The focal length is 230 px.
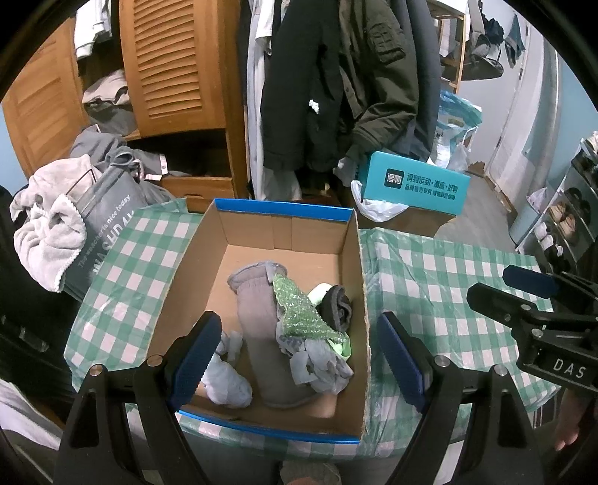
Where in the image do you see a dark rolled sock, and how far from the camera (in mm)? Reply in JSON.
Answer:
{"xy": [338, 306], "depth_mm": 277}

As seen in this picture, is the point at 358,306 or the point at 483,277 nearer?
the point at 358,306

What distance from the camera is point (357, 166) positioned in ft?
2.170

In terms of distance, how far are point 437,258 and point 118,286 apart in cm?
66.9

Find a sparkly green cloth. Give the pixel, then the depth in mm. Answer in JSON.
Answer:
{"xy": [299, 313], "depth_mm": 240}

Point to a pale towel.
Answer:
(45, 231)

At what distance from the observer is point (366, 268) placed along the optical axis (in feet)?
1.299

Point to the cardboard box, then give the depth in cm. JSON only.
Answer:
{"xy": [262, 231], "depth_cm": 39.7}

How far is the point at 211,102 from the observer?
57.2cm

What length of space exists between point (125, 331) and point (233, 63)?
79.5cm

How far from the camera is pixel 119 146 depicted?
0.581 meters

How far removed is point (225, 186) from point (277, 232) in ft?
1.824

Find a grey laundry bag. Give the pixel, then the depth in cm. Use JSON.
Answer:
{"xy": [101, 220], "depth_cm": 39.6}

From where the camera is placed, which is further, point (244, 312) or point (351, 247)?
point (351, 247)

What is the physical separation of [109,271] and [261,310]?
0.367 metres

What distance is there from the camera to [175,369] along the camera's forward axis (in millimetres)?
67

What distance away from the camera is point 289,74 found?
18.02 inches

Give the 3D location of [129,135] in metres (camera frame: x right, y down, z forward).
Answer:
(-0.730, -0.502, 0.695)

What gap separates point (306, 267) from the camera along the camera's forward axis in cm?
40.8

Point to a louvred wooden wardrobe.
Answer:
(176,63)

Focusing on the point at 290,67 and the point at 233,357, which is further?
the point at 290,67

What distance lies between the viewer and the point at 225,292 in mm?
371

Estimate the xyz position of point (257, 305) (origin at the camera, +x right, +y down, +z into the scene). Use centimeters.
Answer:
(-5.5, 7.4, 30.5)
